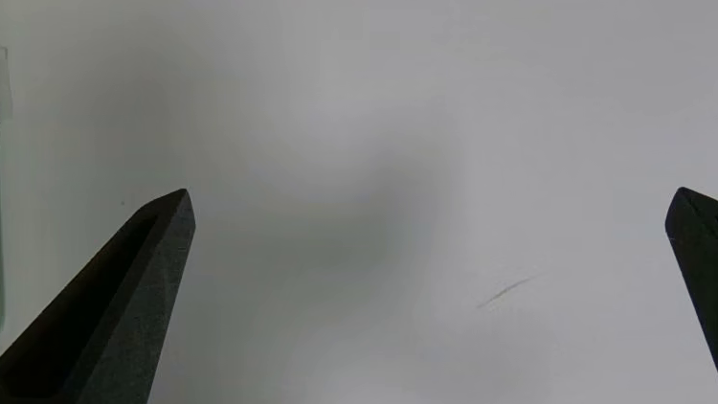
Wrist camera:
Query: I'd like to know the distance between pixel <529, 133> and pixel <1, 121>.
(A) 37.2 centimeters
(B) 21.9 centimeters
(C) 7.6 centimeters
(D) 12.9 centimeters
Result: B
Query: How far off is pixel <1, 121> from whoever took this picture?
(A) 25.9 centimeters
(B) 17.0 centimeters
Result: A
Query: How far from the camera would you say pixel <54, 155> is?
(A) 18.4 centimeters
(B) 25.7 centimeters
Result: B
